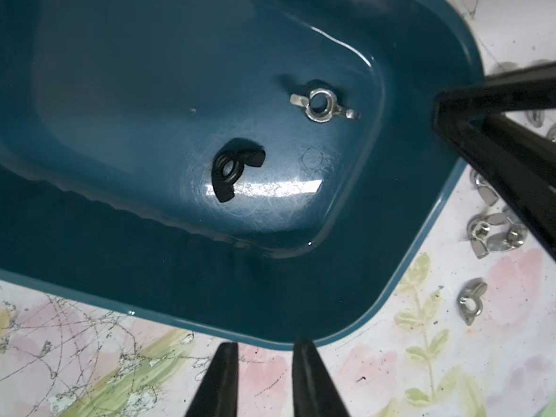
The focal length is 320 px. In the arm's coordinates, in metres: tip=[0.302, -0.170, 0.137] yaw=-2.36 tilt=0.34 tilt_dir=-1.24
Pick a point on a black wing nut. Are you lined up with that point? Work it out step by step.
Black wing nut: at (232, 170)
Going straight down, the gripper lands at: (239, 231)
Offset right in the picture ≈ -0.004 m
Offset up in the picture ≈ 0.038 m
Picture right, in the arm's axes = (cos(yaw), sin(yaw)) = (cos(-2.36), sin(-2.36)) = (-0.710, -0.704)
Picture up, in the arm's axes = (-sin(yaw), cos(yaw)) = (0.704, -0.710)
Move = offset right * picture right + offset up * picture up = -0.004 * (-0.710, -0.704) + 0.038 * (0.704, -0.710) = (0.030, -0.024) m
New position = tip + move = (0.302, -0.170) + (0.030, -0.024) = (0.332, -0.194) m
Distance to move = sqrt(0.030^2 + (-0.024)^2) = 0.038 m
Lined up (within 0.02 m)? 0.038 >= 0.02, so no
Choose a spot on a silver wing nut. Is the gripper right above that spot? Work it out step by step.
Silver wing nut: at (319, 105)
Going straight down, the gripper lands at: (239, 231)
Offset right in the picture ≈ 0.051 m
Offset up in the picture ≈ 0.075 m
Picture right, in the arm's axes = (cos(yaw), sin(yaw)) = (cos(-2.36), sin(-2.36)) = (-0.710, -0.704)
Picture up, in the arm's axes = (-sin(yaw), cos(yaw)) = (0.704, -0.710)
Move = offset right * picture right + offset up * picture up = 0.051 * (-0.710, -0.704) + 0.075 * (0.704, -0.710) = (0.017, -0.089) m
New position = tip + move = (0.302, -0.170) + (0.017, -0.089) = (0.319, -0.259) m
Distance to move = sqrt(0.017^2 + (-0.089)^2) = 0.091 m
Lined up (within 0.02 m)? 0.091 >= 0.02, so no
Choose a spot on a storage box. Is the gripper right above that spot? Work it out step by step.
Storage box: at (122, 64)
Going straight down, the gripper lands at: (239, 231)
Offset right in the picture ≈ -0.065 m
Offset up in the picture ≈ 0.097 m
Picture right, in the arm's axes = (cos(yaw), sin(yaw)) = (cos(-2.36), sin(-2.36)) = (-0.710, -0.704)
Picture up, in the arm's axes = (-sin(yaw), cos(yaw)) = (0.704, -0.710)
Move = offset right * picture right + offset up * picture up = -0.065 * (-0.710, -0.704) + 0.097 * (0.704, -0.710) = (0.114, -0.023) m
New position = tip + move = (0.302, -0.170) + (0.114, -0.023) = (0.416, -0.193) m
Distance to move = sqrt(0.114^2 + (-0.023)^2) = 0.116 m
Lined up (within 0.02 m)? 0.116 >= 0.02, so no
